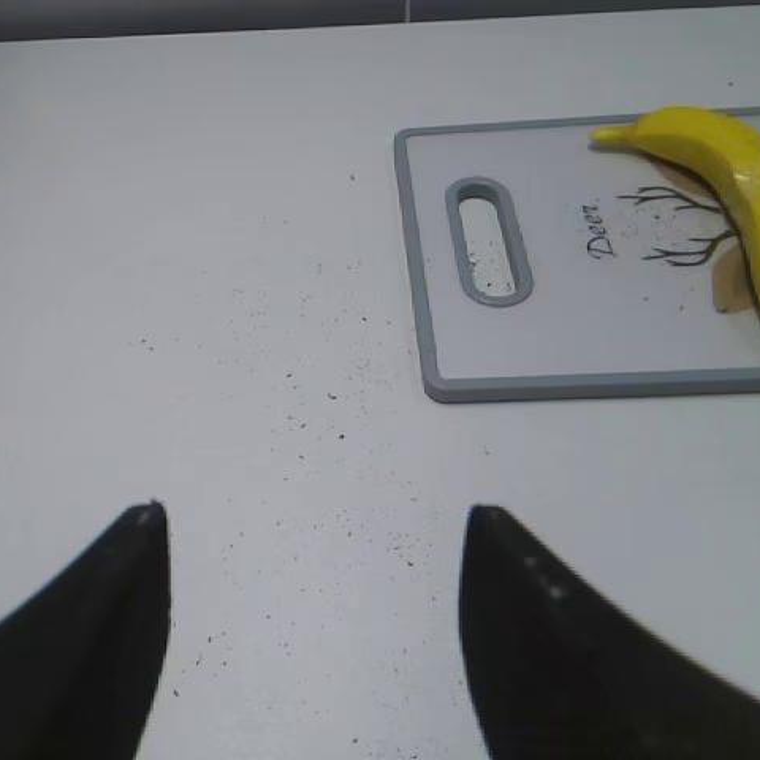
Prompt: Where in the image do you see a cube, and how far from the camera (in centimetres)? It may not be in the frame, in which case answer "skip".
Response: skip

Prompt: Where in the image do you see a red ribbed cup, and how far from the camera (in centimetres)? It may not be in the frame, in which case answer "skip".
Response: skip

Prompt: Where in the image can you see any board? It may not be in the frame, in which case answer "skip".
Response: (x=550, y=339)

